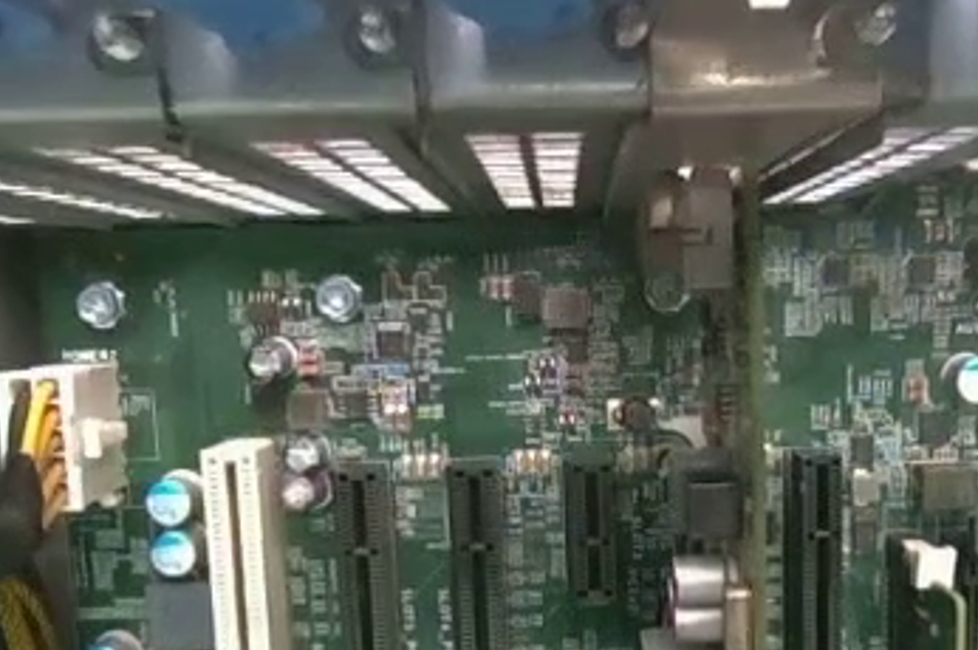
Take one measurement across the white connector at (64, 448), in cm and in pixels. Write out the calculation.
Physical size ≈ 2.4 cm
Edge pixels: (53, 364), (73, 513)
Size in pixels = √((73 - 53)² + (513 - 364)²) = 150 px
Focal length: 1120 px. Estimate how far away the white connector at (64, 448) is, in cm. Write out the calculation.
Distance from the camera = focal length × physical size / size in pixels = 1120 × 2.4 / 150 = 17.9 cm
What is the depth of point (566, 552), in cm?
20.6
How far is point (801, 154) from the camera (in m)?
0.13
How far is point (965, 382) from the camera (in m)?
0.20
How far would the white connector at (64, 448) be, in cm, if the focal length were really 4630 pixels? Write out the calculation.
Distance from the camera = focal length × physical size / size in pixels = 4630 × 2.4 / 150 = 74.1 cm
